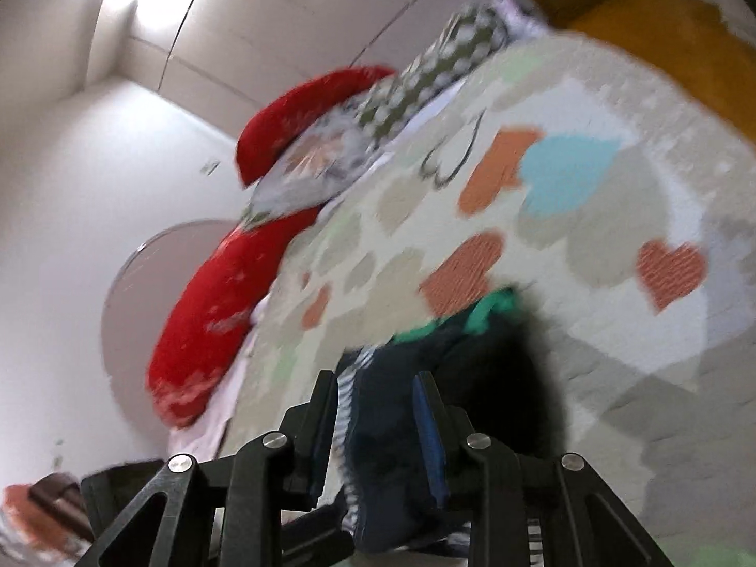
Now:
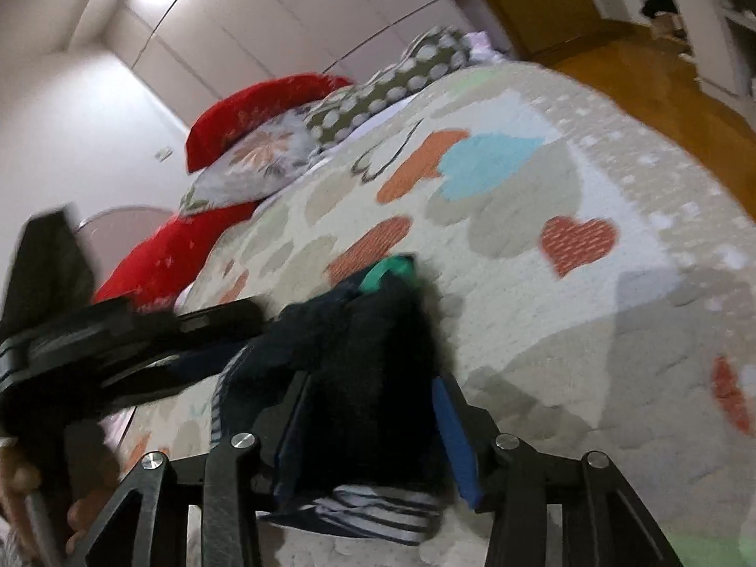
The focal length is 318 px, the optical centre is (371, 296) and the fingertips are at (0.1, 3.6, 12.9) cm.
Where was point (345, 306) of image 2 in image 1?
[451, 349]
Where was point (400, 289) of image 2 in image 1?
[505, 325]
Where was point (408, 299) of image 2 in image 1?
[513, 335]
